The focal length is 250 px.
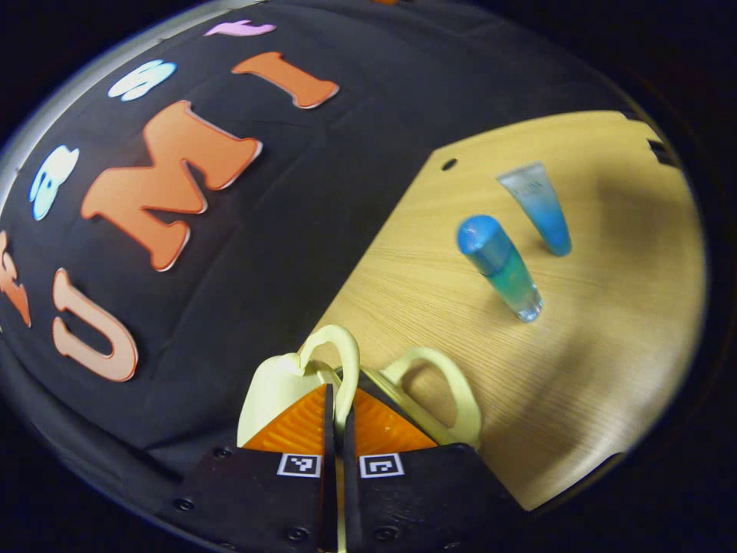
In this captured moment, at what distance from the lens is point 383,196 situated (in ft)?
2.231

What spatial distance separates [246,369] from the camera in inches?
23.51

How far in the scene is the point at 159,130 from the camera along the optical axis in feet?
1.075

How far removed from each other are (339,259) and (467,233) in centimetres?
52.1

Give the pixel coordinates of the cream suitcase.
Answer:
(276, 384)

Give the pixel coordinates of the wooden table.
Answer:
(583, 369)

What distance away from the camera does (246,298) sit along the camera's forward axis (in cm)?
55.8

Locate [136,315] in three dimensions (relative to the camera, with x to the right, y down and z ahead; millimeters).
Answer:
(-577, 110, 403)

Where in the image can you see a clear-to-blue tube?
(538,207)

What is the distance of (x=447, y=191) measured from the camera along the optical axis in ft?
1.720

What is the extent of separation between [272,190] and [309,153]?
15.2 centimetres

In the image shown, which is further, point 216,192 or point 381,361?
point 216,192

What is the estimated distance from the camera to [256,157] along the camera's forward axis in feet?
1.597

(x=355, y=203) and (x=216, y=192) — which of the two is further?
(x=355, y=203)

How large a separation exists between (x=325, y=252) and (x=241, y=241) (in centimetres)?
22.0

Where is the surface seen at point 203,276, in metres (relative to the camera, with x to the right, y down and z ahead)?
(-0.391, -0.003, 0.489)

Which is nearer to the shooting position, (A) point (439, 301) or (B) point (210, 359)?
(A) point (439, 301)

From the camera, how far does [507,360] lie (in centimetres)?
22.2

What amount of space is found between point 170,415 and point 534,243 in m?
1.037

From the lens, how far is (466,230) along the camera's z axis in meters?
0.168

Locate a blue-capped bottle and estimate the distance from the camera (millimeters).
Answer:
(499, 264), 166 millimeters
